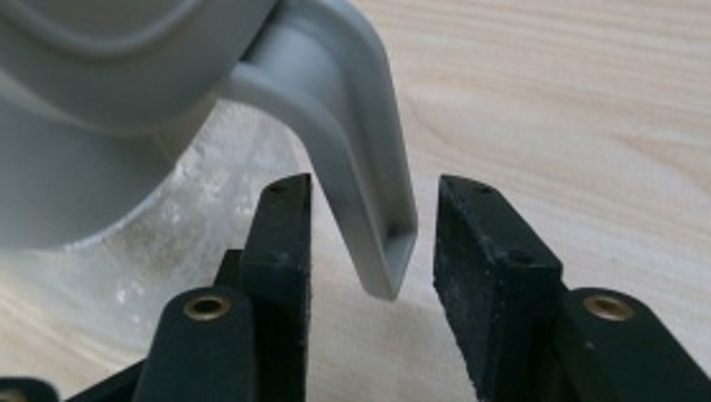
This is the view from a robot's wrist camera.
Q: Distance of pixel (643, 171) from the lens? (Unit: cm) Tell me briefly.
A: Close to 16.4 cm.
Q: In terms of distance from the camera, does pixel (322, 235) exceed pixel (248, 314)?
A: yep
Q: Could you estimate how far pixel (75, 314) is from the camera? (Unit: cm) Tell me briefly.
A: 15.9 cm, roughly.
Q: I want to know how far pixel (635, 148) is from the camera. (Unit: cm) Tell me briefly.
A: Roughly 16.9 cm from the viewpoint.
Q: Depth of pixel (684, 110) from the viewer? (Unit: cm) Tell me briefly.
A: It's about 17.4 cm away.
